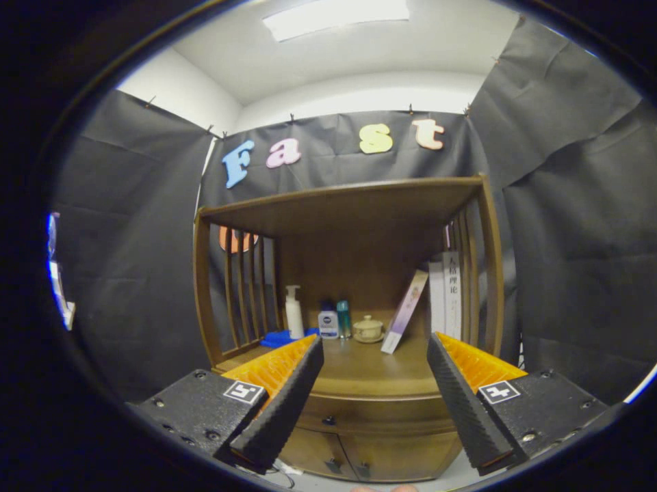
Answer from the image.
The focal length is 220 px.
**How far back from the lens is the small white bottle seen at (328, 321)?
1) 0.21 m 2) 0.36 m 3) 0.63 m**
3

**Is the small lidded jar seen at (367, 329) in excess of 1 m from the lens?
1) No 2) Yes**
1

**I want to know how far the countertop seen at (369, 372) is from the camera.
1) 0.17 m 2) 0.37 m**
2

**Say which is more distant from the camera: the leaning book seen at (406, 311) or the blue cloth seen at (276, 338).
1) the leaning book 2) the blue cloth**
2

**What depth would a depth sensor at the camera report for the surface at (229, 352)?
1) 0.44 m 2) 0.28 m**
1

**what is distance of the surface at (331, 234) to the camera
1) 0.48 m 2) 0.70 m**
2

